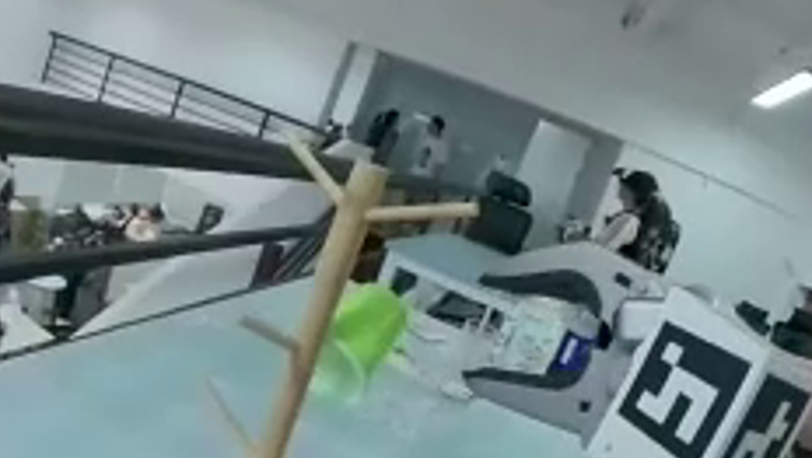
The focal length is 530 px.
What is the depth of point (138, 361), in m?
0.604
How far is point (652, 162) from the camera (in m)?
5.556
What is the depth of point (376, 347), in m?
0.372
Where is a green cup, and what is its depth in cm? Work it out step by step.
Position in the image: (372, 316)
Edges: (330, 401), (386, 289)
Apparent size = √((386 − 330)² + (401 − 289)²) = 125 px
Actual size ≈ 9.4 cm
Depth = focal length × actual size ÷ apparent size = 530 × 9.4 ÷ 125 = 39.9 cm
